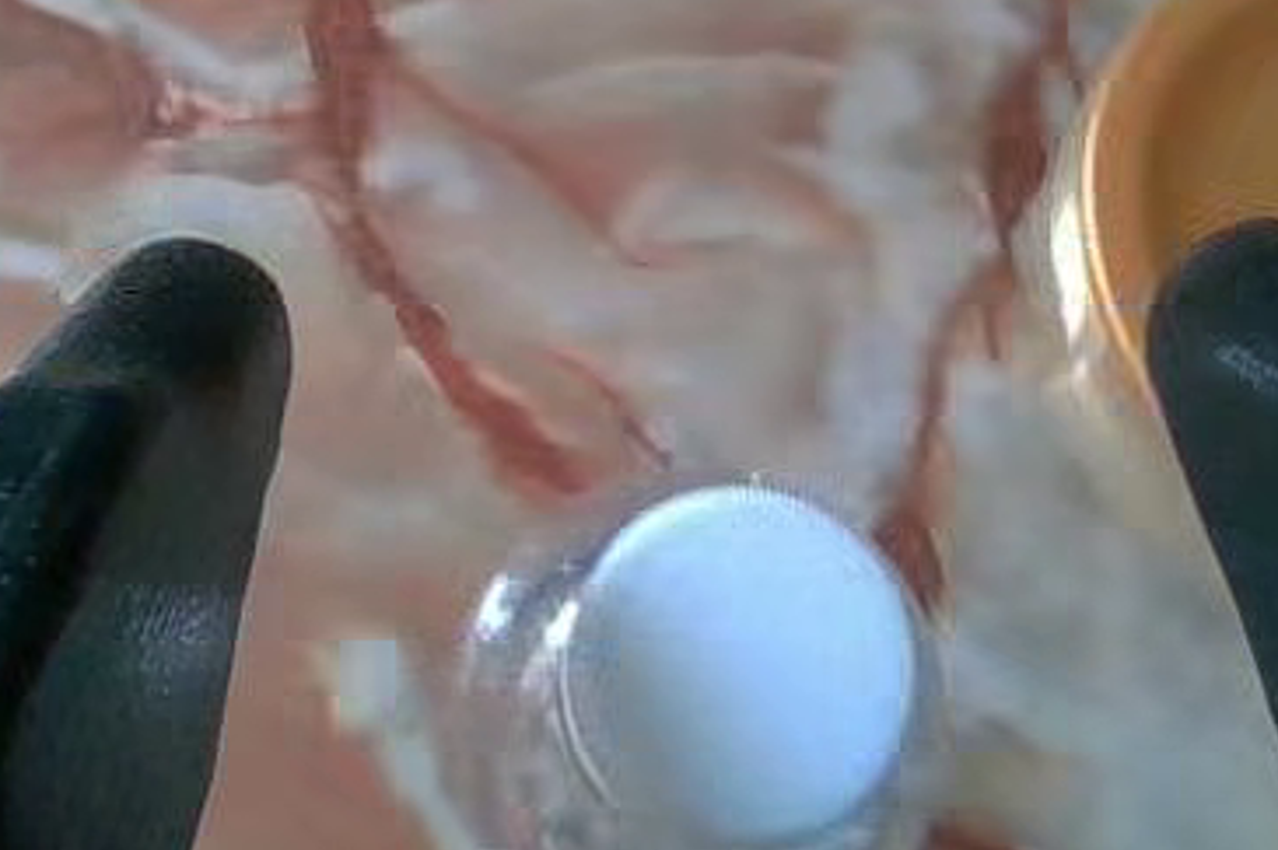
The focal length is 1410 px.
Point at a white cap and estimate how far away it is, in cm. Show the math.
Position in the image: (740, 652)
Endpoints: (579, 592), (901, 746)
Apparent size = √((901 − 579)² + (746 − 592)²) = 357 px
True size ≈ 2.9 cm
Depth = focal length × true size ÷ apparent size = 1410 × 2.9 ÷ 357 = 11.5 cm
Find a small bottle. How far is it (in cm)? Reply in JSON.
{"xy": [695, 736], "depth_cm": 11.3}
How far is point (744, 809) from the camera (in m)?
0.111
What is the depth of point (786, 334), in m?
0.278
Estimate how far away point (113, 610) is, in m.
0.068
